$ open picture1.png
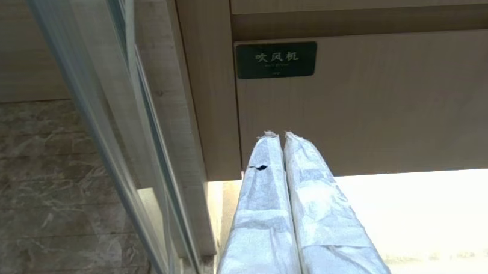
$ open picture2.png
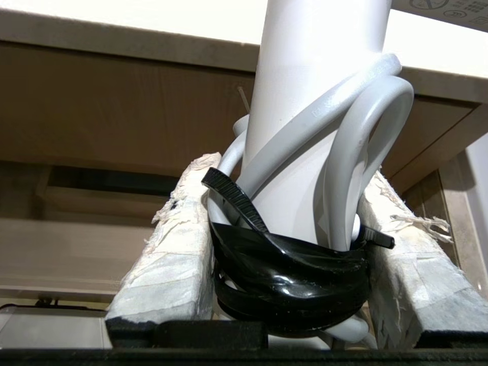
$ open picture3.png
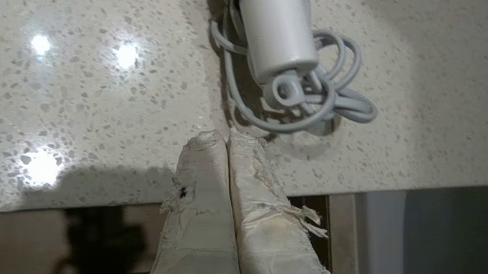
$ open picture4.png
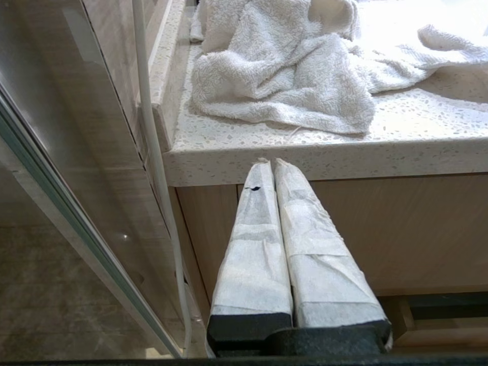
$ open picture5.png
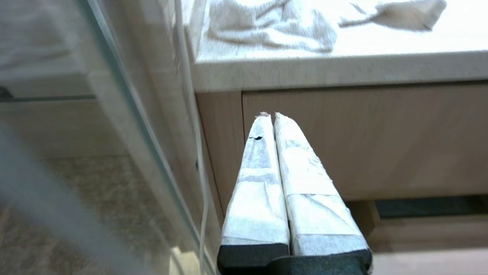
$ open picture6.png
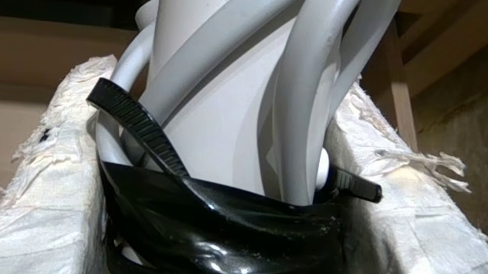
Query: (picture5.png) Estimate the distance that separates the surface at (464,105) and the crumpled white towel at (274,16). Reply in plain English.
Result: I get 31.1 centimetres.
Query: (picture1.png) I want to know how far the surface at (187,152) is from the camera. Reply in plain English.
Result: Approximately 53.1 centimetres.
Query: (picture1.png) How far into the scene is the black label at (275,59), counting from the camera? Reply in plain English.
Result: Maybe 49.5 centimetres.
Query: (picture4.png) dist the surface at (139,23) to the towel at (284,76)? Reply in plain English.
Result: Just about 12.5 centimetres.
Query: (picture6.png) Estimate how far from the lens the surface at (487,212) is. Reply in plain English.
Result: 59.8 centimetres or so.
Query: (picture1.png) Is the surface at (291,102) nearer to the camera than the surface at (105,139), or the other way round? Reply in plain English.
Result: Should be the surface at (105,139).
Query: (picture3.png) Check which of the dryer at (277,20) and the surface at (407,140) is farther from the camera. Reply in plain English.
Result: The more distant is the surface at (407,140).
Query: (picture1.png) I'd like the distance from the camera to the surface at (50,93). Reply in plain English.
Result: The camera is 107.8 centimetres from the surface at (50,93).
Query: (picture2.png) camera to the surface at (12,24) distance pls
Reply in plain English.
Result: Looks like 31.2 centimetres.
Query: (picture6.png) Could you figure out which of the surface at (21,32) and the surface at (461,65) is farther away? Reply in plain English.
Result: The surface at (461,65) is farther.
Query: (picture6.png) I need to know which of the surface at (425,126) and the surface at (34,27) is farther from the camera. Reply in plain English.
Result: The more distant is the surface at (425,126).
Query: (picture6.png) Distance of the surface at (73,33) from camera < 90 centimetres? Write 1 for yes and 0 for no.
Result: 1
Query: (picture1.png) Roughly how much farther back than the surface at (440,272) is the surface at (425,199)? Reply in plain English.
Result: Something like 13.3 centimetres.
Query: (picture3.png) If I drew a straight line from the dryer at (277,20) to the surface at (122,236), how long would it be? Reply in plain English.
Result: I'd say 68.3 centimetres.
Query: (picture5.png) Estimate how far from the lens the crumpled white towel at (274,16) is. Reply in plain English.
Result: It's about 32.0 centimetres away.
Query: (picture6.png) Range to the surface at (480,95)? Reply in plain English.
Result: 61.3 centimetres or so.
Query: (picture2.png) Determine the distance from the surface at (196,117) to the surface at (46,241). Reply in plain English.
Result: My estimate is 53.4 centimetres.
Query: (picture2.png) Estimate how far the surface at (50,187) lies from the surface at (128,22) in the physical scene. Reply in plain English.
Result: roughly 52.3 centimetres
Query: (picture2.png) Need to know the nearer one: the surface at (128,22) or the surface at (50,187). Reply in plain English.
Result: Pretty sure it's the surface at (128,22).
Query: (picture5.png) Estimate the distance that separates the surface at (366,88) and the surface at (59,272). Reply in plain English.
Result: I get 106.6 centimetres.
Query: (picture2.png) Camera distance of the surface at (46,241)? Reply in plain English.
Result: 76.4 centimetres or so.
